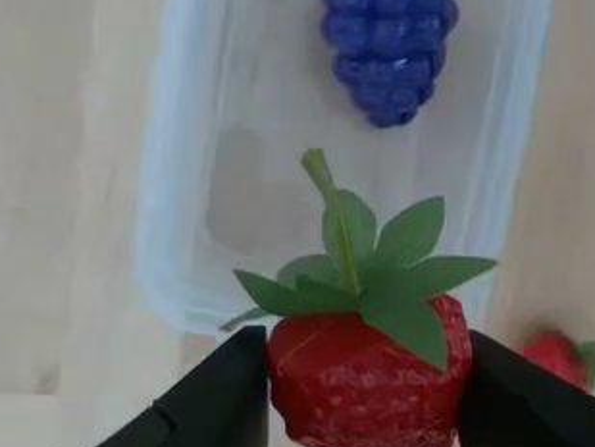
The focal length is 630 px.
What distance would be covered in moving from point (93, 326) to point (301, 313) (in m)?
0.175

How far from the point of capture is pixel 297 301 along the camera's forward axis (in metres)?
0.098

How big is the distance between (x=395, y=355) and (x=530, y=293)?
20.9cm

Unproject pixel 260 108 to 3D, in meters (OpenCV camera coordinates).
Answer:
(-0.014, -0.045, 0.252)

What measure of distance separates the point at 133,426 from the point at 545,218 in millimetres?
244

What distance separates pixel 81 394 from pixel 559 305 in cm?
21.1

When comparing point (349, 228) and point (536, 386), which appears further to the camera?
point (349, 228)

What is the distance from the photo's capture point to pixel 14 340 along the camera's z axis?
246 mm

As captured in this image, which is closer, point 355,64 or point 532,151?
point 355,64

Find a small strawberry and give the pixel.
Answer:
(569,361)

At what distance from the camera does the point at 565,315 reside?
11.02 inches

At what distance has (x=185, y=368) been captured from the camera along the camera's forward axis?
0.842 ft

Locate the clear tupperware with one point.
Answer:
(181, 191)

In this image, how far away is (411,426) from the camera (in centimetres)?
8.9

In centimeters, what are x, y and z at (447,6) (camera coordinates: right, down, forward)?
(5.1, -7.3, 21.4)

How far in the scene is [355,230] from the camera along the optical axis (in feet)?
0.332

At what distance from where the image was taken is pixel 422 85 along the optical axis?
0.229 m

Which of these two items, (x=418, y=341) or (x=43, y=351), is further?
(x=43, y=351)

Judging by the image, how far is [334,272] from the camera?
0.330 feet
